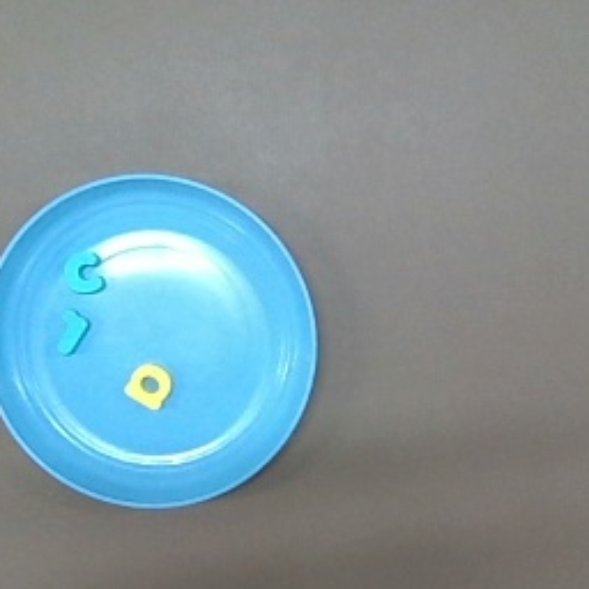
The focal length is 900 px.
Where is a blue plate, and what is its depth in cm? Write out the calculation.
Pixel: (148, 314)
Opposite edges: (149, 176), (149, 507)
Span in pixels = 507 − 176 = 331 px
True span ≈ 19.8 cm
Distance from the camera = focal length × true span / span in pixels = 900 × 19.8 / 331 = 53.8 cm
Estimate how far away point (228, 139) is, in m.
0.532
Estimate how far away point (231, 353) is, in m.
0.549
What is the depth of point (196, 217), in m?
0.529
